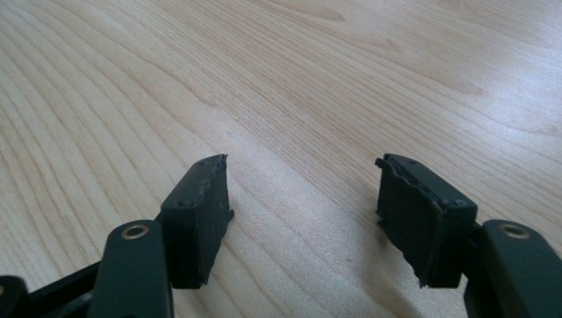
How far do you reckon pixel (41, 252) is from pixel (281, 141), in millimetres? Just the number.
96
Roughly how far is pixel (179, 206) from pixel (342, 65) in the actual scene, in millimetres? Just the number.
117
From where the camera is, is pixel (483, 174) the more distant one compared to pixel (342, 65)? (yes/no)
no
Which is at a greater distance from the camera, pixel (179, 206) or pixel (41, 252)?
pixel (41, 252)
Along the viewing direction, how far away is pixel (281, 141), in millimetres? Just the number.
124
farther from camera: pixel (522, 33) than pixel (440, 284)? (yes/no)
yes
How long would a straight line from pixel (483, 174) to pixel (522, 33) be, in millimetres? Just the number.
104
